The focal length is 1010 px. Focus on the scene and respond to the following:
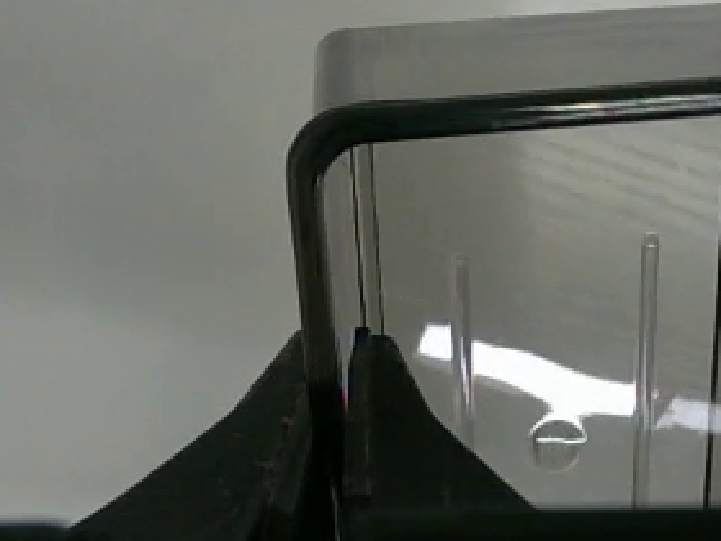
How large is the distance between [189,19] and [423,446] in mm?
170

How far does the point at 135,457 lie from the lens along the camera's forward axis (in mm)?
273

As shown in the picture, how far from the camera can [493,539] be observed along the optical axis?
34mm

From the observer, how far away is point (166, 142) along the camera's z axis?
249 mm

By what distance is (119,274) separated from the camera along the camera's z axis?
258mm

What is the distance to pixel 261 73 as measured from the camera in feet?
0.806

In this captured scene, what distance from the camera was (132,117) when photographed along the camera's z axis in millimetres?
247

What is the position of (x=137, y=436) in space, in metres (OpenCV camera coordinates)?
(-0.059, 0.044, 0.272)

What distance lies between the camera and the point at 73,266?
0.844ft

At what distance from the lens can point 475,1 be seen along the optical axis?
24.3 cm

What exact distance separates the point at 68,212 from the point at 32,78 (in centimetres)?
3.4

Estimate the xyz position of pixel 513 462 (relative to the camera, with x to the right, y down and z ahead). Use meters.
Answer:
(0.028, 0.035, 0.185)

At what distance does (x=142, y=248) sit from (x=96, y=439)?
0.054 metres

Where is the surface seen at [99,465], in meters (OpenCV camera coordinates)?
(-0.070, 0.052, 0.273)

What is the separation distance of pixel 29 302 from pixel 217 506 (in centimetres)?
19.1

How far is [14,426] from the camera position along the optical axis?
269 millimetres
